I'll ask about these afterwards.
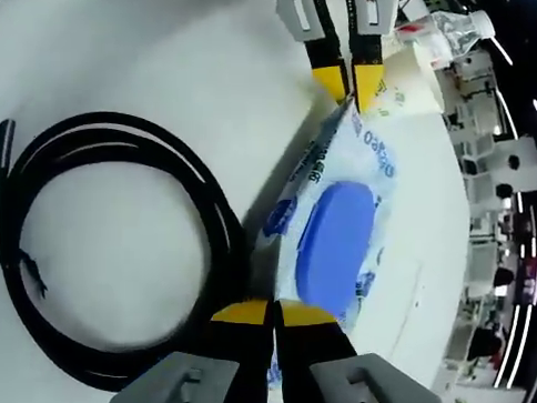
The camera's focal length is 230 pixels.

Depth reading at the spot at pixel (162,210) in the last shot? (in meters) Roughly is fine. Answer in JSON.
{"answer_m": 0.11}
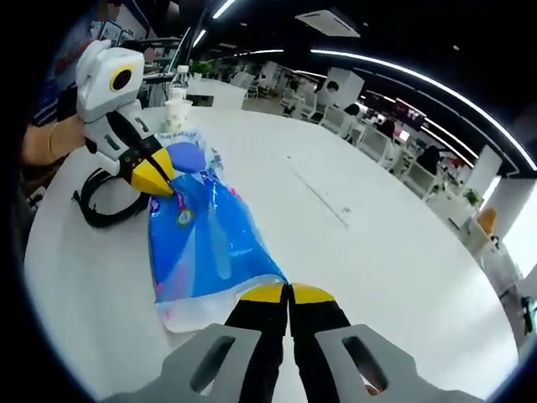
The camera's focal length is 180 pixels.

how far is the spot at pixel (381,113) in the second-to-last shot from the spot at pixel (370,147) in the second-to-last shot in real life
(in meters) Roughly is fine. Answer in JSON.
{"answer_m": 0.05}
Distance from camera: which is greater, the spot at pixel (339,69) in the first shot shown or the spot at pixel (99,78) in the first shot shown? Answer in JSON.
{"answer": "spot at pixel (339,69) in the first shot shown"}
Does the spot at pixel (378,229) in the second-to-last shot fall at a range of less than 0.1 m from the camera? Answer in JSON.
{"answer": false}
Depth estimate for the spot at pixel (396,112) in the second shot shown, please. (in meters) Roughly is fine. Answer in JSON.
{"answer_m": 2.60}
